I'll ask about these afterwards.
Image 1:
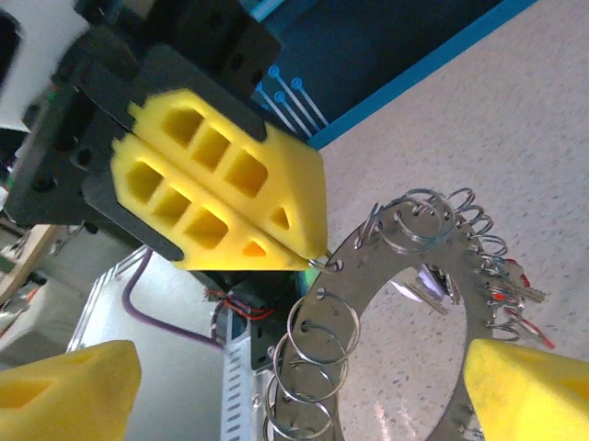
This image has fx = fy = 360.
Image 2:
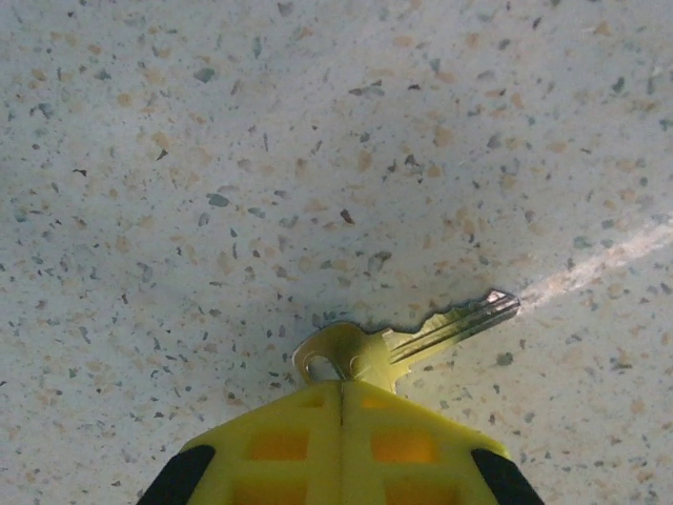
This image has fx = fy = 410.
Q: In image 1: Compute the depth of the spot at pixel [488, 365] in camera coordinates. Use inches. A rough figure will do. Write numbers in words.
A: Three inches
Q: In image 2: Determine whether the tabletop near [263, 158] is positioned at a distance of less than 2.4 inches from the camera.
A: No
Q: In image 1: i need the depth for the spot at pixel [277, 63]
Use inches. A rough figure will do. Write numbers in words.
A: Twenty-three inches
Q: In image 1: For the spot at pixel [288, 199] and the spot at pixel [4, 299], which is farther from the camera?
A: The spot at pixel [4, 299]
